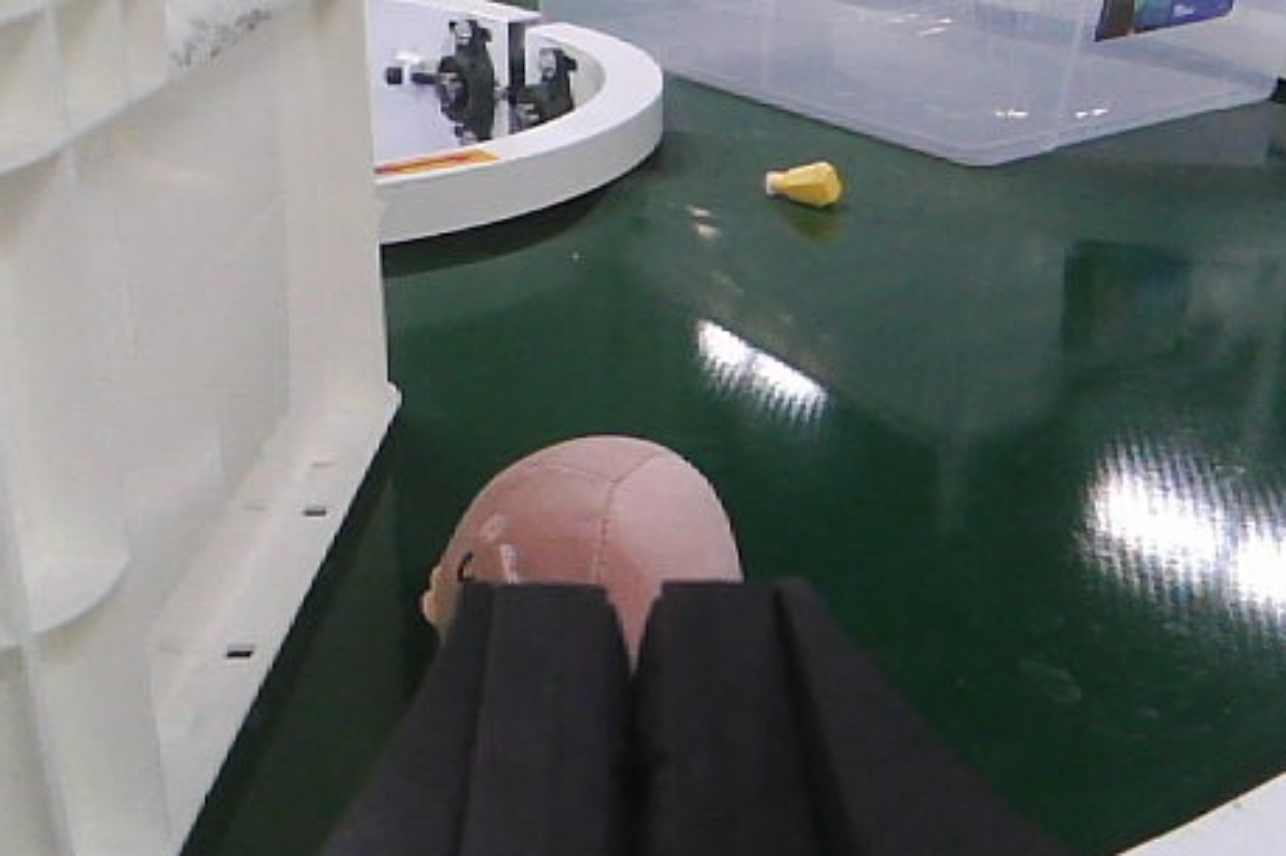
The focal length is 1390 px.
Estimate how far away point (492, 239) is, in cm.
73.6
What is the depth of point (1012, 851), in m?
0.080
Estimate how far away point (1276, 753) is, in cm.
36.9
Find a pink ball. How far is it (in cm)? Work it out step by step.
Location: (591, 512)
Endpoints: (462, 522), (740, 565)
Apparent size = √((740 − 462)² + (565 − 522)²) = 281 px
Actual size ≈ 7.4 cm
Distance from the camera = focal length × actual size / apparent size = 1390 × 7.4 / 281 = 36.6 cm
